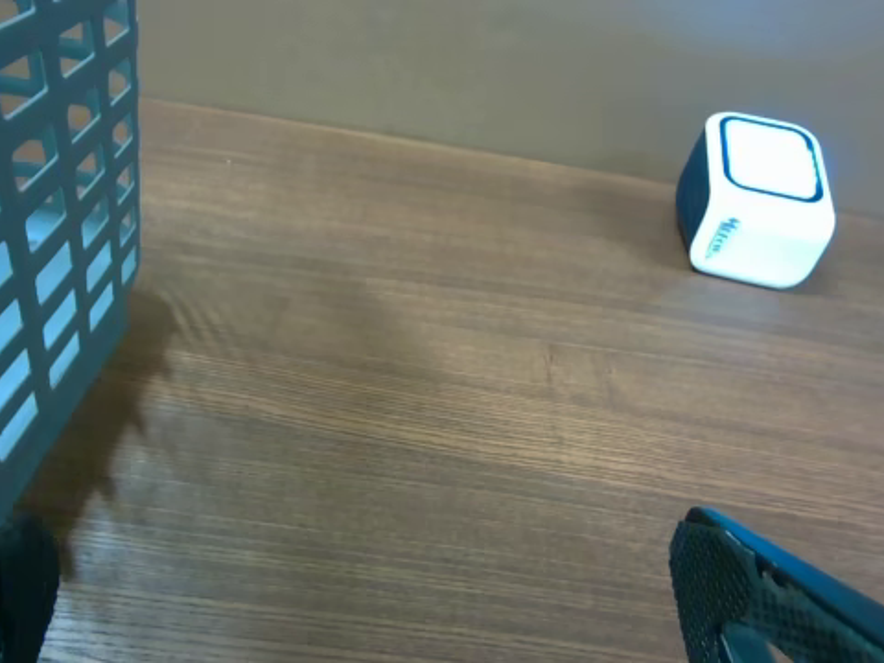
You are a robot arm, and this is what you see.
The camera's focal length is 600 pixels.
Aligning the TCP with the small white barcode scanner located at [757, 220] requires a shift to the right.
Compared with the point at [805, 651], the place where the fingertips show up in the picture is higher.
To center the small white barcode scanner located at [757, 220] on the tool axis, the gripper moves 27.9 centimetres to the right and 4.2 centimetres down.
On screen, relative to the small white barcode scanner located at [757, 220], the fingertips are lower.
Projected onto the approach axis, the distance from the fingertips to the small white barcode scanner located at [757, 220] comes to 34.7 centimetres.
